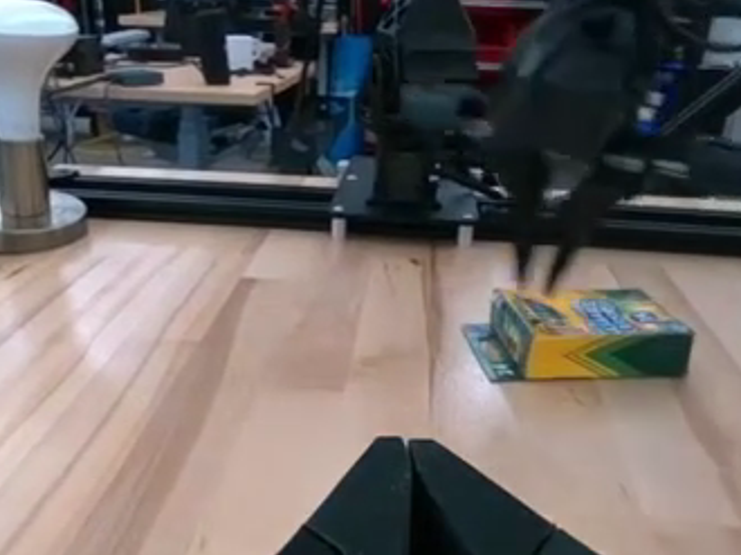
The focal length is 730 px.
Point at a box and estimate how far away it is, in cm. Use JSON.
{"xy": [573, 333], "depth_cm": 40.2}
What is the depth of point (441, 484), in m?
0.09
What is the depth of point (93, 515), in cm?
30.0
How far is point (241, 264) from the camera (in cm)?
56.3
